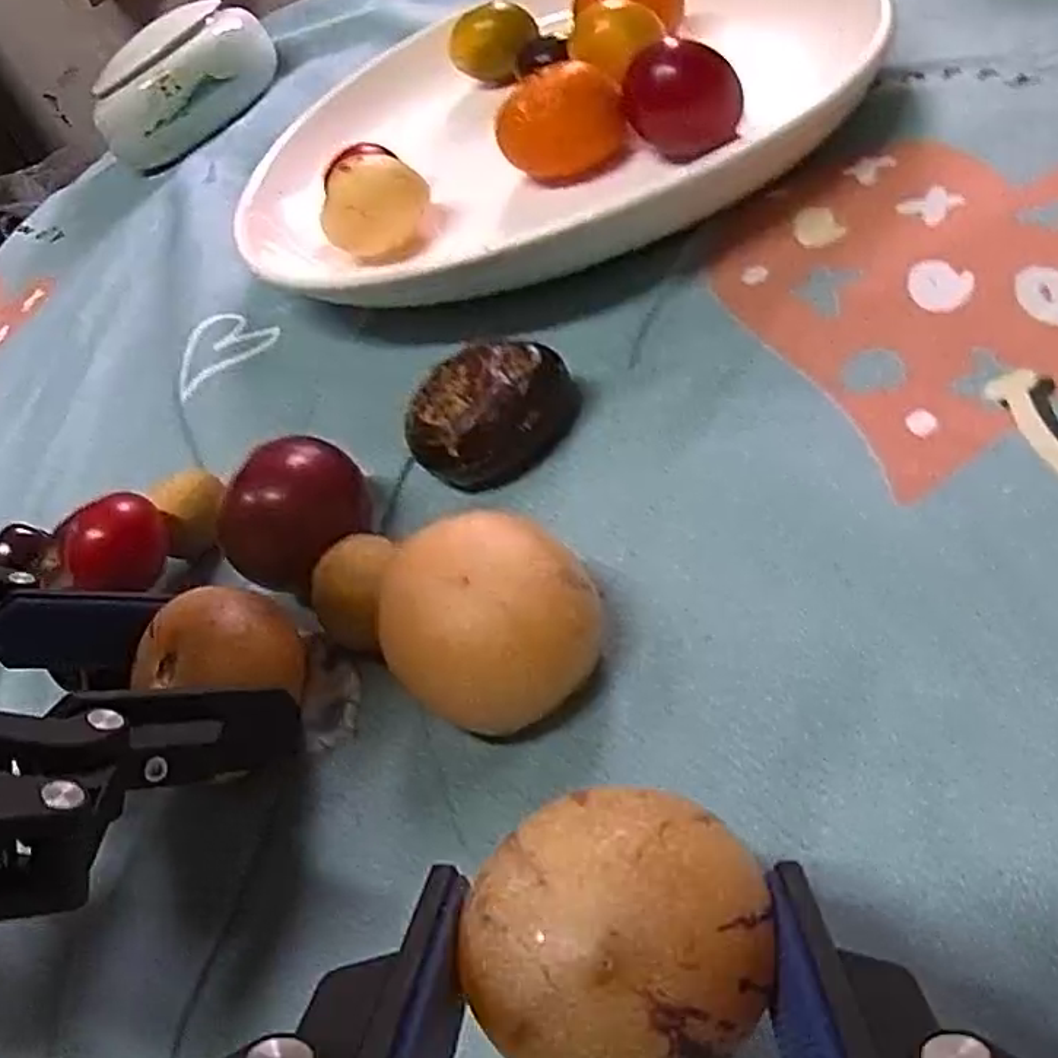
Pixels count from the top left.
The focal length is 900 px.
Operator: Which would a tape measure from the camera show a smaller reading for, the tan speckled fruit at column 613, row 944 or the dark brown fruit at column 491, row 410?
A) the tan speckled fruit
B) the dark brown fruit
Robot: A) the tan speckled fruit
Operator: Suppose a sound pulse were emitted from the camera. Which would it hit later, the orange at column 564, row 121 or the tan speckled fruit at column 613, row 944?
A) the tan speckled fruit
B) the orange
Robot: B) the orange
